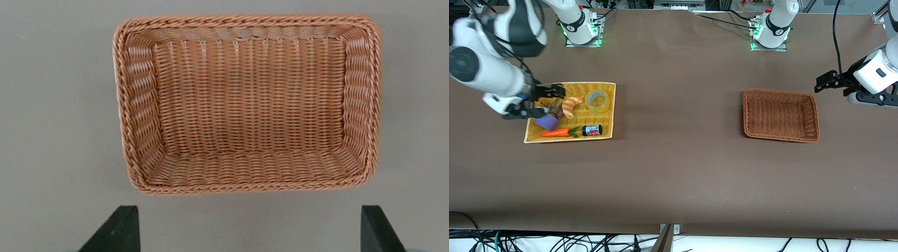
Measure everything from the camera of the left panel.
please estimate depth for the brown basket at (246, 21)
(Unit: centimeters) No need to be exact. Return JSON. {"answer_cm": 48}
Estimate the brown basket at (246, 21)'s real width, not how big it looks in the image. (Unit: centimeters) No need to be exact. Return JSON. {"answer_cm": 24}
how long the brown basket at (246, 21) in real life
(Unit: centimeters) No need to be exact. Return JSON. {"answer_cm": 34}
